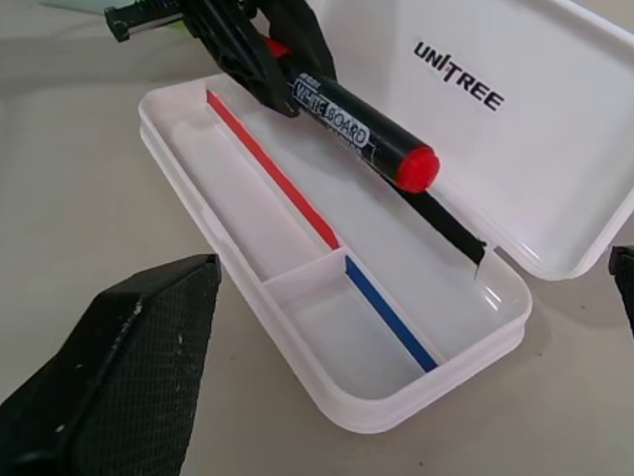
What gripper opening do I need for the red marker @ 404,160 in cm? 1.6 cm.
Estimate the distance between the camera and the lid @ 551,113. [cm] 19.8 cm.
